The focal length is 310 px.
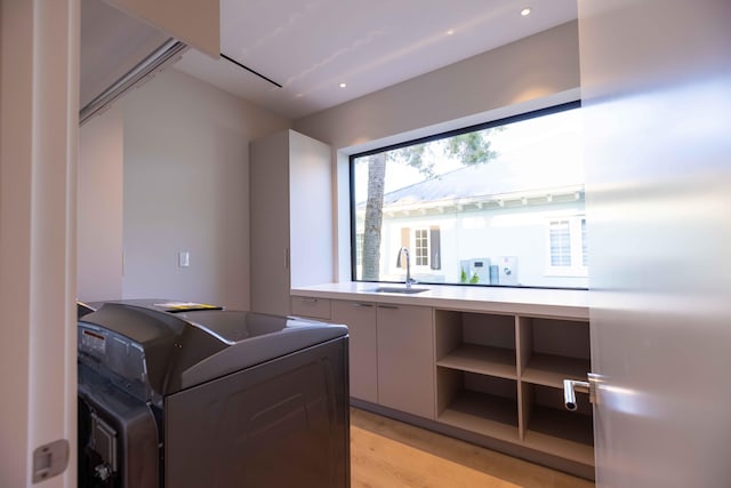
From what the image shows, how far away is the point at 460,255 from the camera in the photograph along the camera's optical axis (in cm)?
268

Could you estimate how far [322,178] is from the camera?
3084 millimetres

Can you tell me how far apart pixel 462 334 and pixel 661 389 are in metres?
2.24

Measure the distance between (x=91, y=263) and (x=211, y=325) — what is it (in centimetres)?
116

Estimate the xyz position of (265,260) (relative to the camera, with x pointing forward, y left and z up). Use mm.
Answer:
(2875, 933, -149)

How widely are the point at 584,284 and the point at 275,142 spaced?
271cm

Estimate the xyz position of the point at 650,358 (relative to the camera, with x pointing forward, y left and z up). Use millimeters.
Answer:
(330, -305, -122)

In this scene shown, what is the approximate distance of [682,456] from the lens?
243 mm

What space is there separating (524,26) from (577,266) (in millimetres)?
1662

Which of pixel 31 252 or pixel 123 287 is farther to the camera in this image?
pixel 123 287

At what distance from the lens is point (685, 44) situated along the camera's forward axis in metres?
0.23

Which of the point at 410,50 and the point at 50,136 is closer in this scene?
the point at 50,136

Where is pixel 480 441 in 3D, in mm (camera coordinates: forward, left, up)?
(1877, -699, -1204)

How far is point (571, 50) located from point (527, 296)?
1.61 meters

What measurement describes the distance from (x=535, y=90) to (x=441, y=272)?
1.55m

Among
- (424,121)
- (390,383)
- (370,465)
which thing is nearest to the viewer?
(370,465)

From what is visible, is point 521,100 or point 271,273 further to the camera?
point 271,273

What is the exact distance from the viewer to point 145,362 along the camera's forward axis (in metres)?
0.62

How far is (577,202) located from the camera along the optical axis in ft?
7.08

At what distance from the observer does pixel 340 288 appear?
263 cm

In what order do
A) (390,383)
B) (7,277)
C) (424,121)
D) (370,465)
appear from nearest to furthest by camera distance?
(7,277)
(370,465)
(390,383)
(424,121)

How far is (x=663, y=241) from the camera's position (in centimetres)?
28

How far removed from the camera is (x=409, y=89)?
2693 millimetres
